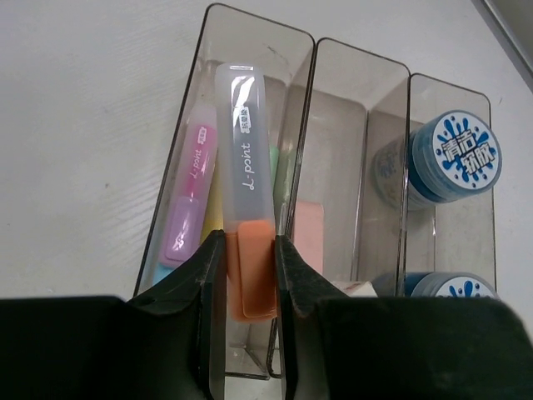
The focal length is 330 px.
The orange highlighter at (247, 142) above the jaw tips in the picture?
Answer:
yes
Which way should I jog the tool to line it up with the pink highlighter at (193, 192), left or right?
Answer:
left
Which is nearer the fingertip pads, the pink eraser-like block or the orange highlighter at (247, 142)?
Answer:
the orange highlighter
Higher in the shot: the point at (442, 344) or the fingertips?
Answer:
the fingertips
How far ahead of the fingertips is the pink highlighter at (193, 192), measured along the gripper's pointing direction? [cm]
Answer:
6.0 cm
